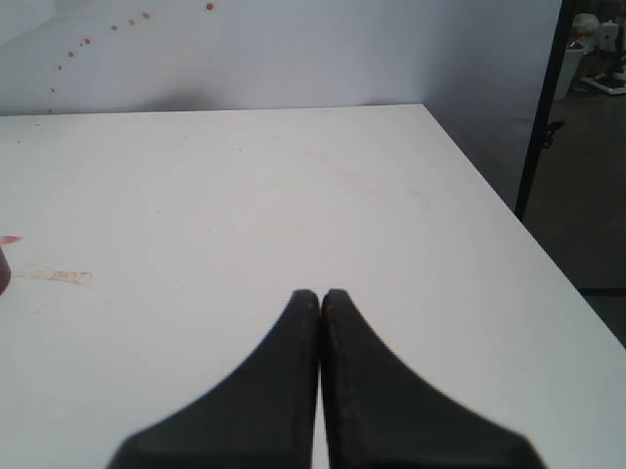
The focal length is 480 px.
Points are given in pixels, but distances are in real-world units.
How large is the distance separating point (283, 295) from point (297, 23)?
429 millimetres

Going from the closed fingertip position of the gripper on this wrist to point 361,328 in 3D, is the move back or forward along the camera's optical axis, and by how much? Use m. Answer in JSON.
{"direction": "back", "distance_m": 0.025}

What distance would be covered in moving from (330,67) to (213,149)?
224mm

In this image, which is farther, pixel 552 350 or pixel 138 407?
pixel 552 350

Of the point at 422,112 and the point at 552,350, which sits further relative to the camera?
the point at 422,112

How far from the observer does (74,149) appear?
0.593m

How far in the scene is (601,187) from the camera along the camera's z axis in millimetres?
2134

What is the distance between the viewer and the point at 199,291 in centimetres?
38.3

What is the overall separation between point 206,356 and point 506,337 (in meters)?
0.210

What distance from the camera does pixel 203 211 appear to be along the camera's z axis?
0.480 metres

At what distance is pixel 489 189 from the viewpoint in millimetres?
524

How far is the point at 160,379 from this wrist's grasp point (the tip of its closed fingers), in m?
0.230

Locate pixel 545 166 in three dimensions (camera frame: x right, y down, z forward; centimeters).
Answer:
(110.5, -22.9, 230.3)

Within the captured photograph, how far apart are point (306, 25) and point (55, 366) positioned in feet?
1.714

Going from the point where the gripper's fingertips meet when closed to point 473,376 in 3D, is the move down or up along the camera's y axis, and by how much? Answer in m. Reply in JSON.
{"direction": "down", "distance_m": 0.072}

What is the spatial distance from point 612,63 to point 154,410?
4.107m

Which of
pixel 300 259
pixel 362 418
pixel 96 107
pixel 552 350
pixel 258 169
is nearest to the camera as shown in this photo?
pixel 362 418

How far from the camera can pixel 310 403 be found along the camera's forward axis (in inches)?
2.79

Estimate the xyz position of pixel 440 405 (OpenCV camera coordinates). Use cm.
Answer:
(1.8, 2.6, 6.6)

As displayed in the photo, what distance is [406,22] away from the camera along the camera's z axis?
676 millimetres

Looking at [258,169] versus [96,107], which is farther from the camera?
[96,107]

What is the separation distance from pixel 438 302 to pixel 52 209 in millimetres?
378

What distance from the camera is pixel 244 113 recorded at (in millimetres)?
700

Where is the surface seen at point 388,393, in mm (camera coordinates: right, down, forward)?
(11, 26, 70)

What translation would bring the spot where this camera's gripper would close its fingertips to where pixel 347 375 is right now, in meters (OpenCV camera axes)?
(0.004, -0.008, -0.043)

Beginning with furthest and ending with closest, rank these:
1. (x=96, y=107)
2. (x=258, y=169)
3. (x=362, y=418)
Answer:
(x=96, y=107) → (x=258, y=169) → (x=362, y=418)

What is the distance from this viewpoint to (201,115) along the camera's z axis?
27.20 inches
